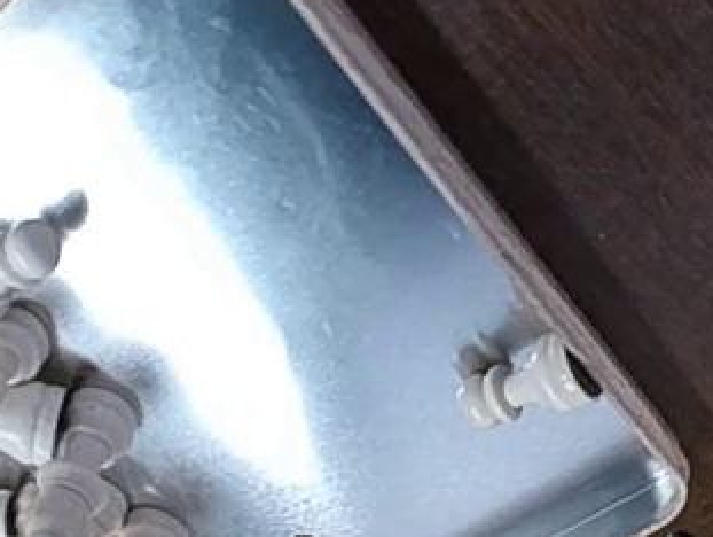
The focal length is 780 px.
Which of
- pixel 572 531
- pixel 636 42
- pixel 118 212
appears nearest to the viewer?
pixel 636 42

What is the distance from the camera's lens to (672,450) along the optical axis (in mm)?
165

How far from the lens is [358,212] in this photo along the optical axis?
0.468 ft

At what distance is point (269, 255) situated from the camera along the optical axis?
14.8cm

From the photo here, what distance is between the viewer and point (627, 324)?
153 mm

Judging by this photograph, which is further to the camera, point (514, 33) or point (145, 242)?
point (145, 242)

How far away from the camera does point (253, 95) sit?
133mm

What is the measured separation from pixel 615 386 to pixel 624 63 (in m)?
0.067

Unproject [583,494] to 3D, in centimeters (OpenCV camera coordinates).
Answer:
(5.2, 5.5, 17.7)

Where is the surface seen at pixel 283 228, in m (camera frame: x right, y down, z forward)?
(-0.014, -0.007, 0.145)

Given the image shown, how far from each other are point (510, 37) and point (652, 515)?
12.2 cm

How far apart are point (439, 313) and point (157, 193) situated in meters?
0.059

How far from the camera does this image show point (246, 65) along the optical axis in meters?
0.130

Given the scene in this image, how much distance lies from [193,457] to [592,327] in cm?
9.3

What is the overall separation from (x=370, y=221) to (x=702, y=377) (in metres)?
0.082

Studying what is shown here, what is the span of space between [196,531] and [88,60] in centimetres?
11.7

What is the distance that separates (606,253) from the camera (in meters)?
0.145

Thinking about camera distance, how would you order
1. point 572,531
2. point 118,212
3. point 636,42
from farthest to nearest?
point 572,531 → point 118,212 → point 636,42

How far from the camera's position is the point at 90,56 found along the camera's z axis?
13.0 cm

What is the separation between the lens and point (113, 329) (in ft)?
0.519

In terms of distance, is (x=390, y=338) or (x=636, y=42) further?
(x=390, y=338)

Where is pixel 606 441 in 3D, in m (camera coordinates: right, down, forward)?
(0.055, 0.040, 0.168)
